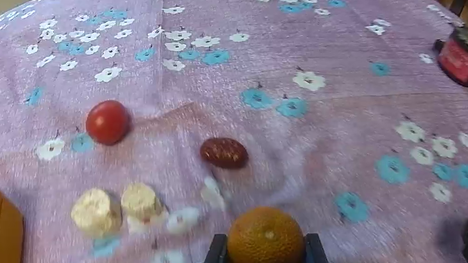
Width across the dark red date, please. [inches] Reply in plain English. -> The width of the dark red date is 0.8 in.
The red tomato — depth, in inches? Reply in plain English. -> The red tomato lies at roughly 6.8 in from the camera.
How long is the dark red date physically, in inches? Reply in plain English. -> Physically, the dark red date is about 1.2 in in length.
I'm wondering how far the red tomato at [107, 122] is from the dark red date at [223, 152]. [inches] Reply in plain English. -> Measured point to point, the dark red date and the red tomato are 3.3 in apart.
